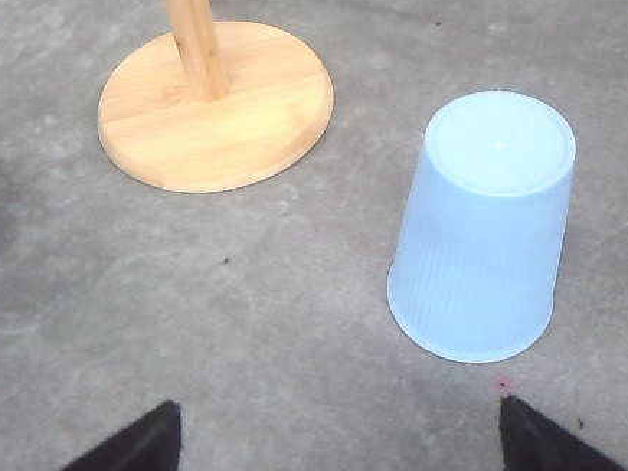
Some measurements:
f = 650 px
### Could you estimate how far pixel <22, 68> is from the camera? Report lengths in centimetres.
47.2

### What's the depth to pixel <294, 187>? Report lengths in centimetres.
38.5

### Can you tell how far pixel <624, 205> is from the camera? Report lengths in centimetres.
35.8

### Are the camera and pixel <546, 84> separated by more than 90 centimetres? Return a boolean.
False

